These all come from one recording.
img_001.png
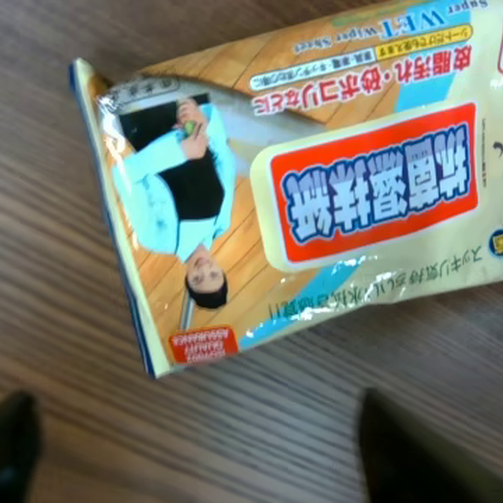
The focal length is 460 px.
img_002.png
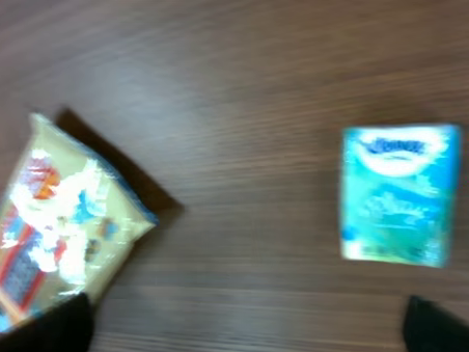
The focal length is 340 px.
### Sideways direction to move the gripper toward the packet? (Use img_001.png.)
right

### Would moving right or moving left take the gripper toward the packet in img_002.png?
left

